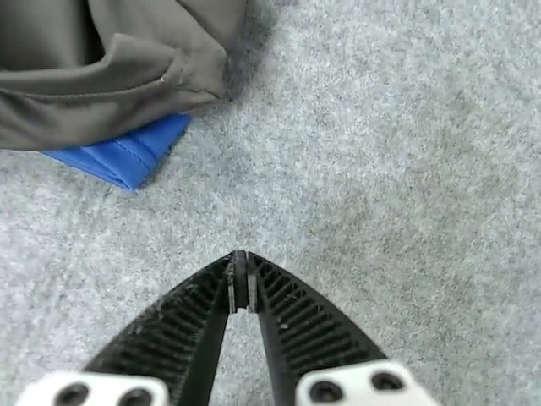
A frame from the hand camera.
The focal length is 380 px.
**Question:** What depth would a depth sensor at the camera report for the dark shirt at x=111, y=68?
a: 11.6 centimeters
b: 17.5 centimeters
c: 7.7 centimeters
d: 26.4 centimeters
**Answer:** a

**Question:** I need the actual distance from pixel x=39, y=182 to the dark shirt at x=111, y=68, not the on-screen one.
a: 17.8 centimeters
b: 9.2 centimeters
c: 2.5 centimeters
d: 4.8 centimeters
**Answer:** b

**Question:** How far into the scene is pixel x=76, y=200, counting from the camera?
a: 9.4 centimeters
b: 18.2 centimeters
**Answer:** b

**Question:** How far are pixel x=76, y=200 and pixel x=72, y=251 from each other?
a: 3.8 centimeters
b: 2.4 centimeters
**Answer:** b

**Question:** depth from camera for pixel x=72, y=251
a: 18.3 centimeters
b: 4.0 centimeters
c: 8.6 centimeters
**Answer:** a

